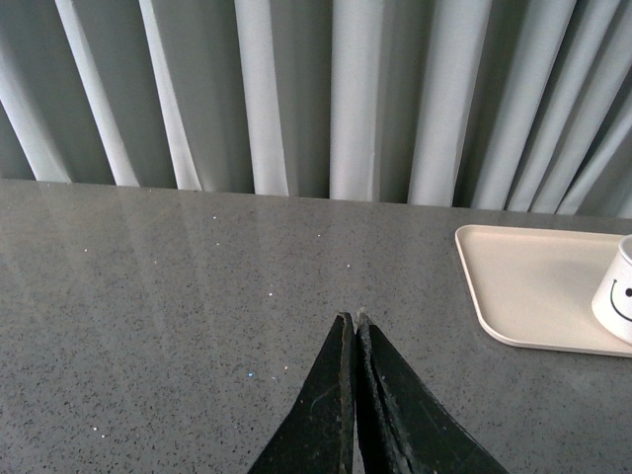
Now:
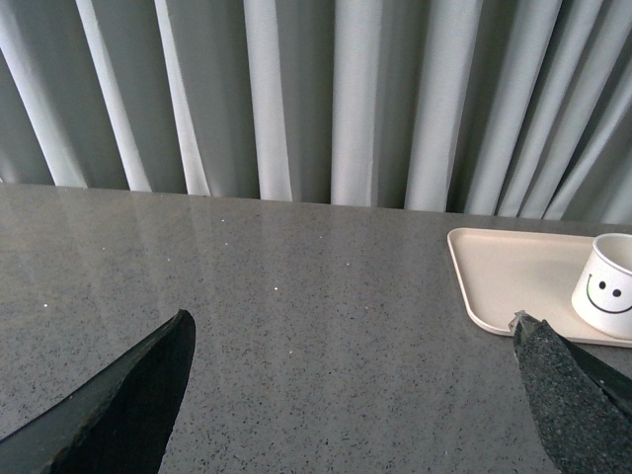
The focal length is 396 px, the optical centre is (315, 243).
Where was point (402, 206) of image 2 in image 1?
[405, 201]
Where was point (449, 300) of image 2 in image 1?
[458, 306]
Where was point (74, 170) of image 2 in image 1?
[56, 164]
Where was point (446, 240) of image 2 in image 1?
[454, 238]
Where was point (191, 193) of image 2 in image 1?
[181, 187]
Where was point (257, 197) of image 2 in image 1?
[251, 192]
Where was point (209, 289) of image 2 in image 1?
[198, 296]
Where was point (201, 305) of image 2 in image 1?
[189, 314]
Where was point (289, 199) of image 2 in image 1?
[286, 194]
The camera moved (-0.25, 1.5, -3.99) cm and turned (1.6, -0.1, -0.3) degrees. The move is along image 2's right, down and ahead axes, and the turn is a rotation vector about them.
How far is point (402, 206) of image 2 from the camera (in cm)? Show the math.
Match in image 1: (405, 201)
Lens distortion: small
Corrected for the turn = (405, 201) rotated by (-1.6, 0.1, 0.3) degrees = (406, 213)
Shift in y = 213 - 206 = 7 px, too small to triangulate
Estimated depth ~ 73.1 cm
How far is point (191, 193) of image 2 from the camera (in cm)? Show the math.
Match in image 1: (181, 187)
Lens distortion: small
Corrected for the turn = (181, 187) rotated by (-1.6, 0.1, 0.3) degrees = (183, 198)
Shift in x = 183 - 191 = -8 px, too small to triangulate
Estimated depth ~ 72.9 cm
